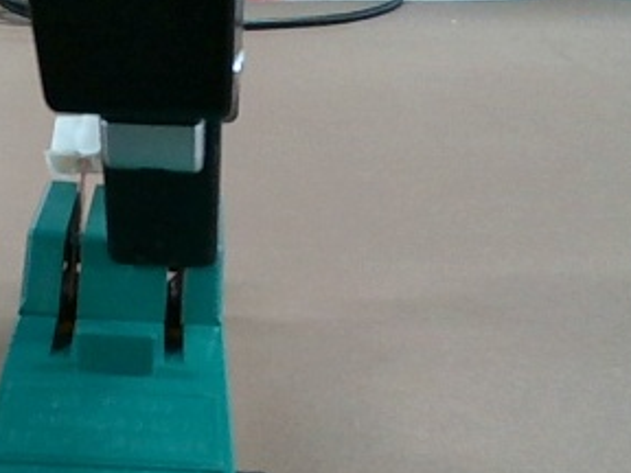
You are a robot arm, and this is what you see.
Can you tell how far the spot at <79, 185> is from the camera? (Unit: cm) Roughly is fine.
about 18 cm

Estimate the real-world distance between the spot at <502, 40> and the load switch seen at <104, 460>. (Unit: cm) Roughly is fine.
about 44 cm

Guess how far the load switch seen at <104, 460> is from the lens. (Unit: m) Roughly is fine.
about 0.13 m

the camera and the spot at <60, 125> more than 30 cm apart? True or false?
false

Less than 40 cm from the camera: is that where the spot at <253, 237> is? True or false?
true

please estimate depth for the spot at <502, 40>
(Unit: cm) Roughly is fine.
about 52 cm

